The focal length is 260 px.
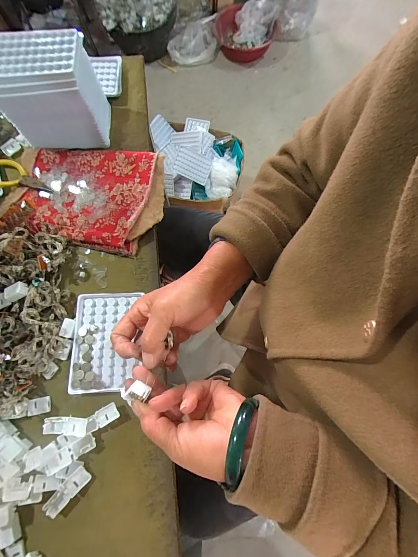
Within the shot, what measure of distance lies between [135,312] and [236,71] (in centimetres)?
166.8

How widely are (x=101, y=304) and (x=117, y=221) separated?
128 millimetres

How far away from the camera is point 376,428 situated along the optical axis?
17.4cm

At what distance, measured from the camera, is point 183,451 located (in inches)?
8.31

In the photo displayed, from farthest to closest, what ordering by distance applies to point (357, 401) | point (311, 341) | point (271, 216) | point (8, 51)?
1. point (8, 51)
2. point (271, 216)
3. point (311, 341)
4. point (357, 401)

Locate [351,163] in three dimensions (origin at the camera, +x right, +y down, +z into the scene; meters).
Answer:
(0.100, -0.081, 0.180)

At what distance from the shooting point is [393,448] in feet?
0.53

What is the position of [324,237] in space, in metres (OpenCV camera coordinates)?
(0.092, -0.033, 0.205)

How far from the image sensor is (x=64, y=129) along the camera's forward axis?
0.40m

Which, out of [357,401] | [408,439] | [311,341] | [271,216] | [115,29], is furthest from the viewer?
[115,29]

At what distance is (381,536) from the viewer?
0.19 m

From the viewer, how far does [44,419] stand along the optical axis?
320 millimetres

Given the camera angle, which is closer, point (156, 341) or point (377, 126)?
point (377, 126)

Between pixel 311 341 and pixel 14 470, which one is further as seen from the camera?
pixel 14 470

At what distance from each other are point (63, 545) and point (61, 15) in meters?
2.19

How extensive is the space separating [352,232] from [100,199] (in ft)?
1.16

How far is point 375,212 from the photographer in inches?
7.13

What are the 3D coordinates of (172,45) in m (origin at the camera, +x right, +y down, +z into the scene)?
(-0.199, -1.241, 1.356)

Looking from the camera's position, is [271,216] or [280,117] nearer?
[271,216]

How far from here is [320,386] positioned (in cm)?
20.9

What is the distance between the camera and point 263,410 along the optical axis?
0.22 metres

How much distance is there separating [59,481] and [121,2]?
69.99 inches

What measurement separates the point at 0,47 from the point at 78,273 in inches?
12.44
